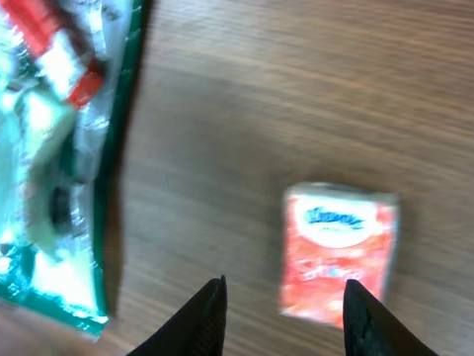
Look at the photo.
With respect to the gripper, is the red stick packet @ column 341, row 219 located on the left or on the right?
right
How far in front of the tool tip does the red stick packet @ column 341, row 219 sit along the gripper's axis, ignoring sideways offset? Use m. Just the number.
0.061
